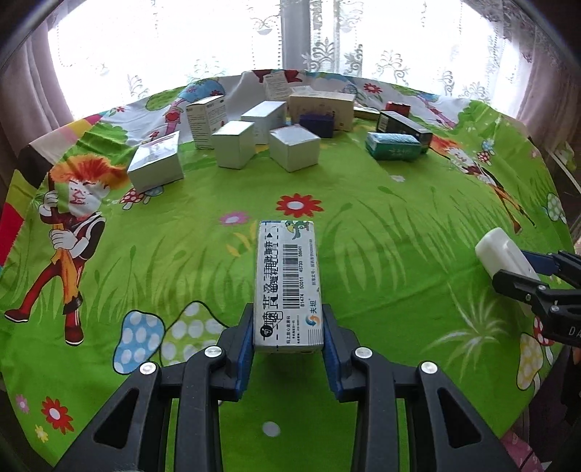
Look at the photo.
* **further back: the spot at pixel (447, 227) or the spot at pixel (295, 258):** The spot at pixel (447, 227).
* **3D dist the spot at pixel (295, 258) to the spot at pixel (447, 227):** 7 inches.
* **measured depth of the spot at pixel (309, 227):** 5 inches.
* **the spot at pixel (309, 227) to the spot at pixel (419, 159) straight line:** 10 inches.
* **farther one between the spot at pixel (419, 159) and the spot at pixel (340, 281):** The spot at pixel (419, 159).
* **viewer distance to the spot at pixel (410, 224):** 7 inches.
